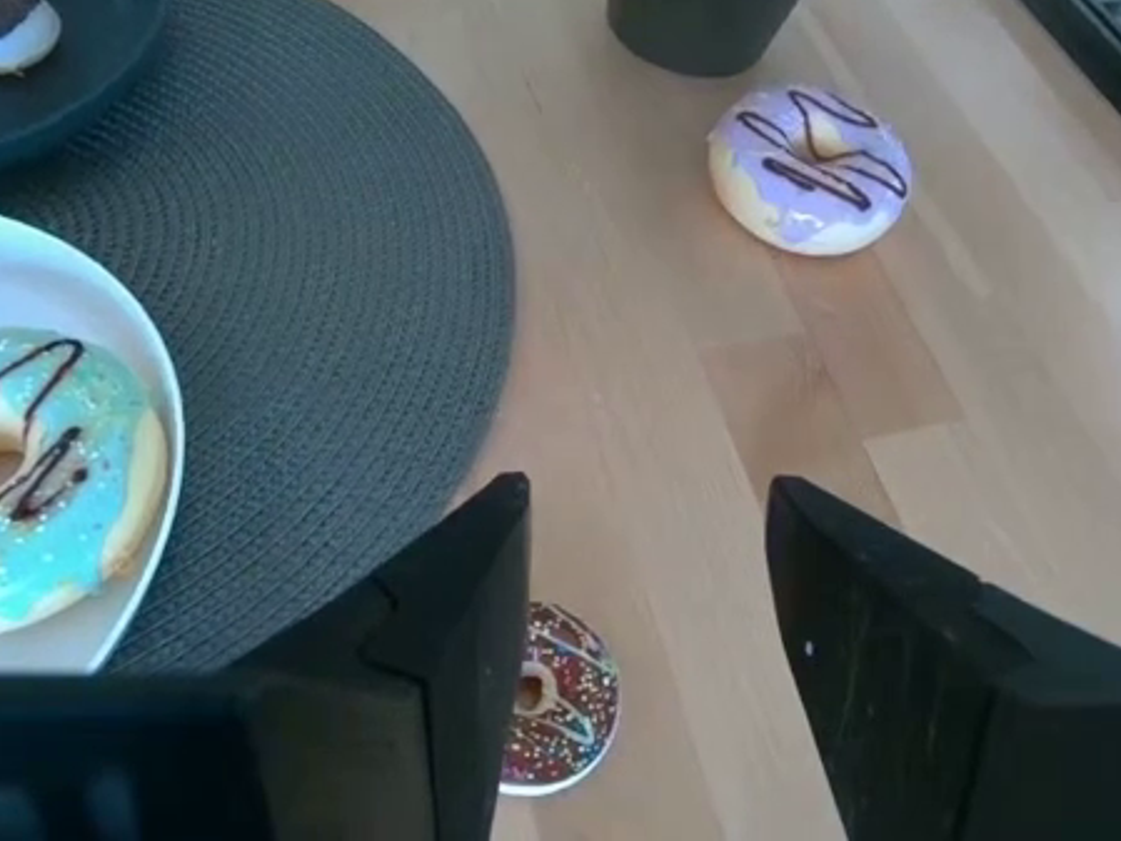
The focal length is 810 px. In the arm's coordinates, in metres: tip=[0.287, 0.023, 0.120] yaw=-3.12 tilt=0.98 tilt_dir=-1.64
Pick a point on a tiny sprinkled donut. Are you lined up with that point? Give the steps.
Tiny sprinkled donut: at (548, 692)
Going straight down, the gripper lands at: (560, 733)
Offset right in the picture ≈ -0.004 m
Offset up in the picture ≈ 0.010 m
Picture right, in the arm's axes = (cos(yaw), sin(yaw)) = (cos(-3.12), sin(-3.12)) = (-1.000, -0.022)
Picture up, in the arm's axes = (-sin(yaw), cos(yaw)) = (0.022, -1.000)
Move = offset right * picture right + offset up * picture up = -0.004 * (-1.000, -0.022) + 0.010 * (0.022, -1.000) = (0.004, -0.010) m
Goal = tip + move = (0.287, 0.023) + (0.004, -0.010) = (0.291, 0.013) m
Length of the move = sqrt(0.004^2 + (-0.010)^2) = 0.011 m
Lined up (within 0.02 m)? 0.011 < 0.02, so yes
